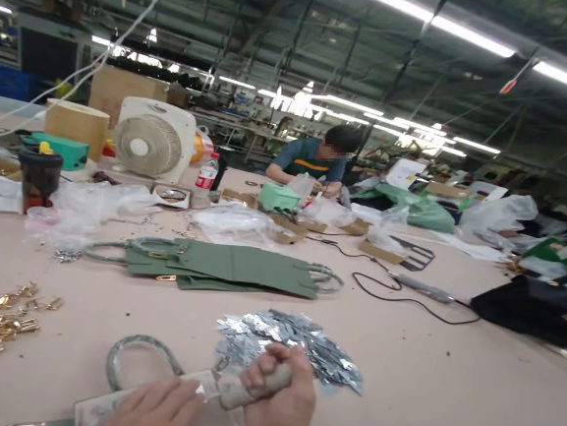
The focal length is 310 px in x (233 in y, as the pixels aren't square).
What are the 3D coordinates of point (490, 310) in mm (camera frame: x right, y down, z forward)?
(663, 427, 1108)

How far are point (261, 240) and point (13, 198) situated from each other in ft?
2.166

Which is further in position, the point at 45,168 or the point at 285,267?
the point at 285,267

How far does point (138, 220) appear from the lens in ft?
2.664

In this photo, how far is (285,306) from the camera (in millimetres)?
670

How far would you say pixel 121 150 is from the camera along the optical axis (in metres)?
1.107

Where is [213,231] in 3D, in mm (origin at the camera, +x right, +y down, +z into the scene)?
(-206, 72, 877)

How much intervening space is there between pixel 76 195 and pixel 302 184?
2.786 feet

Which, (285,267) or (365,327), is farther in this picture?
(285,267)

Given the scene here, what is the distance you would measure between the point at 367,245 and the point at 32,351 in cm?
112.5

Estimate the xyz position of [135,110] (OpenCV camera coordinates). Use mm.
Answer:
(-521, -477, 1052)

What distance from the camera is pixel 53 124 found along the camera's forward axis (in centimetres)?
101.0

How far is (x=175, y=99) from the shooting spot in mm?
4493

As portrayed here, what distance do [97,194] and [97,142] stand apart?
0.556m

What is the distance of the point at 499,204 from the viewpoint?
244.2 centimetres

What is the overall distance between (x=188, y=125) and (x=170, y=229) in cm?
51.3

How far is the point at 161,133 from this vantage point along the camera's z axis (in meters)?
1.042

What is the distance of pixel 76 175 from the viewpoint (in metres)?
0.949

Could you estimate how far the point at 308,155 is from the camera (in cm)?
215.0

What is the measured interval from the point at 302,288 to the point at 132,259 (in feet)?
1.340
